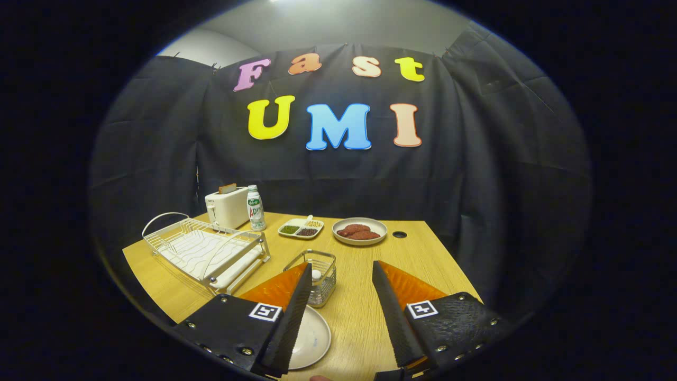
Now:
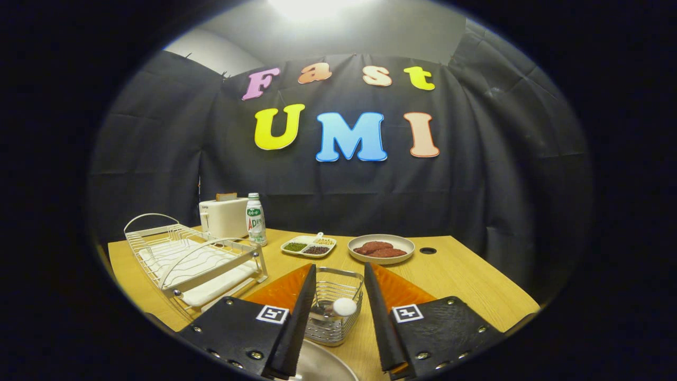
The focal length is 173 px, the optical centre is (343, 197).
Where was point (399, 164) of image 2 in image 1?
[382, 152]
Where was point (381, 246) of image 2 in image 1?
[359, 229]
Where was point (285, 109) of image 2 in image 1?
[276, 100]
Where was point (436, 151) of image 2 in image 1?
[418, 141]
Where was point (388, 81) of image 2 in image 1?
[377, 72]
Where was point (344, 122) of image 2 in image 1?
[332, 113]
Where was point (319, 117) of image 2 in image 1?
[309, 108]
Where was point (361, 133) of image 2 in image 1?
[348, 123]
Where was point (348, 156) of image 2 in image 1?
[335, 145]
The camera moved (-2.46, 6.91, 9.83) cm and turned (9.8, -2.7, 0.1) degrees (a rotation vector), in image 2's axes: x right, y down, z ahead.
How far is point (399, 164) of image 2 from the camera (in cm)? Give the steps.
In image 1: (382, 152)
Lens distortion: too large to triangulate
Depth by eye ≈ 80.4 cm
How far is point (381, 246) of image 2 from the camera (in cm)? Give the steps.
In image 1: (359, 229)
Lens distortion: too large to triangulate
Depth by eye ≈ 50.5 cm
